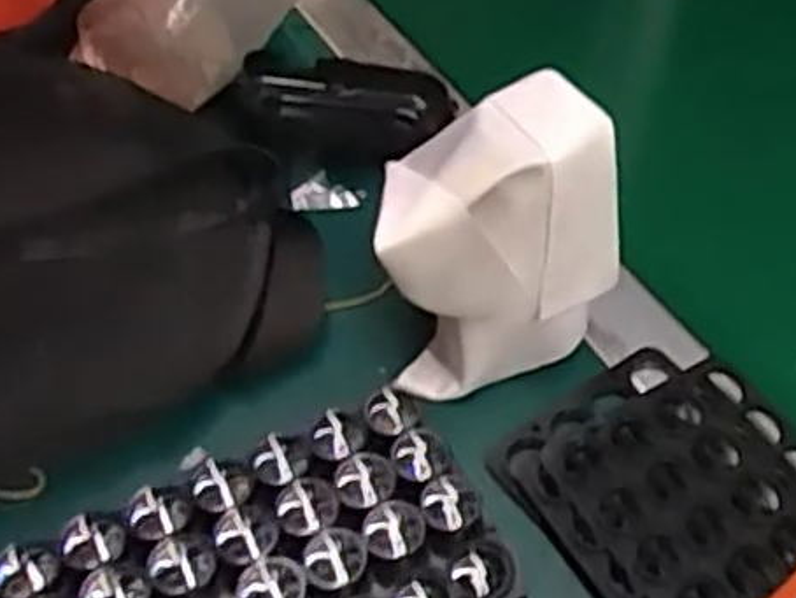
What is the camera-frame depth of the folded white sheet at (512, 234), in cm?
46.6
